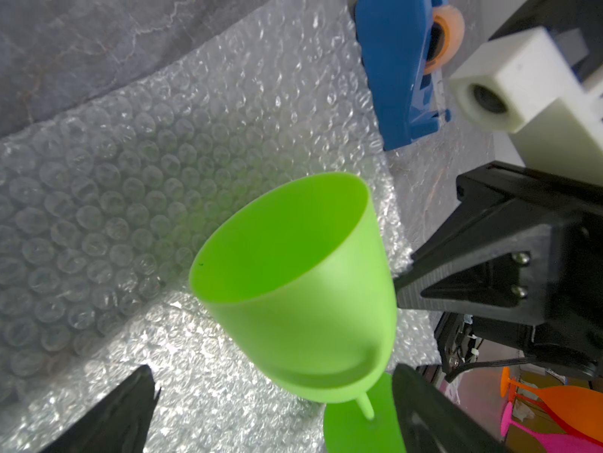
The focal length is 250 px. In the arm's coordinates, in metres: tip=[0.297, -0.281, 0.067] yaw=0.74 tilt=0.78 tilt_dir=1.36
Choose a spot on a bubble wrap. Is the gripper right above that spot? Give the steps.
Bubble wrap: pixel (65, 224)
Spot straight below the gripper: (207, 322)
Offset right in the picture ≈ -0.059 m
Offset up in the picture ≈ 0.053 m
Picture right, in the arm's axes = (cos(yaw), sin(yaw)) = (cos(0.74), sin(0.74)) = (0.738, 0.674)
Picture up, in the arm's axes = (-sin(yaw), cos(yaw)) = (-0.674, 0.738)
Move = offset right * picture right + offset up * picture up = -0.059 * (0.738, 0.674) + 0.053 * (-0.674, 0.738) = (-0.079, -0.001) m
Goal = tip + move = (0.297, -0.281) + (-0.079, -0.001) = (0.218, -0.282) m
Distance to move = sqrt((-0.079)^2 + (-0.001)^2) = 0.079 m
Lined up (within 0.02 m)? 0.079 >= 0.02, so no
